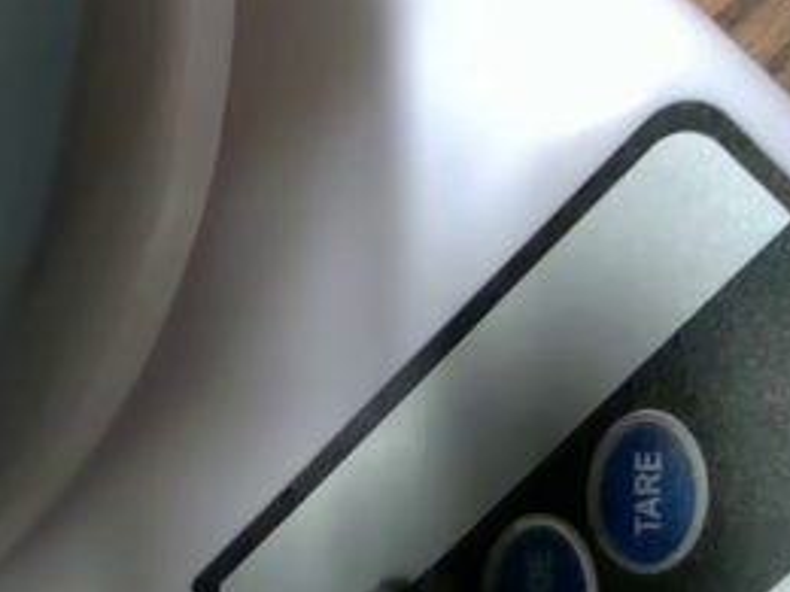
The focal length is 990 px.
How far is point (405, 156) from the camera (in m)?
0.093
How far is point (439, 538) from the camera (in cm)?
9.6
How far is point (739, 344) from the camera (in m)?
0.090
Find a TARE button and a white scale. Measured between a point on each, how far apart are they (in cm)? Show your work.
TARE button: pixel (648, 466), depth ≈ 9.2 cm
White scale: pixel (478, 232), depth ≈ 9.2 cm
Gap in the image plane ≈ 2.7 cm
Depth gap = 9.2 - 9.2 = 0.0 cm
Total distance = √(gap in the image plane² + depth gap²) = √(2.7² + 0.0²) = 2.7 cm
